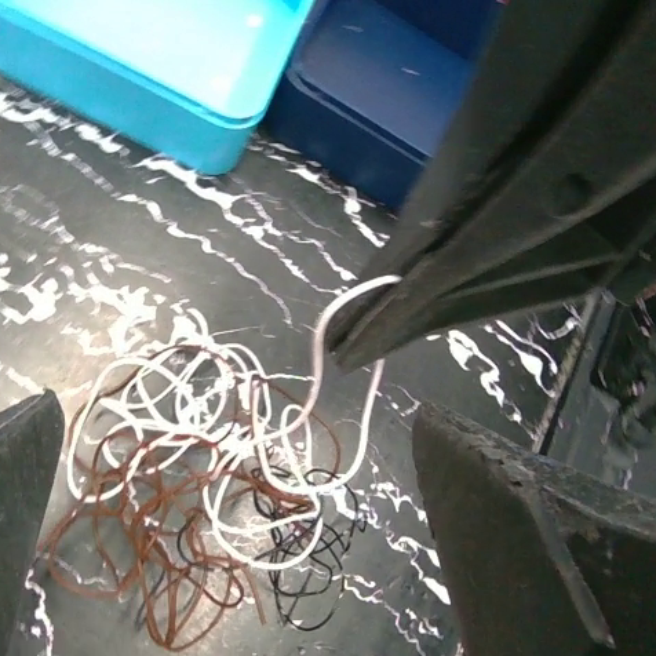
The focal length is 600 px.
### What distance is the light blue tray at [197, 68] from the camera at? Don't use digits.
forty-two centimetres

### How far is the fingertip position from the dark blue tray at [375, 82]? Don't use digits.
forty centimetres

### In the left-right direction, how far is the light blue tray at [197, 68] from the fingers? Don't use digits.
three centimetres to the left

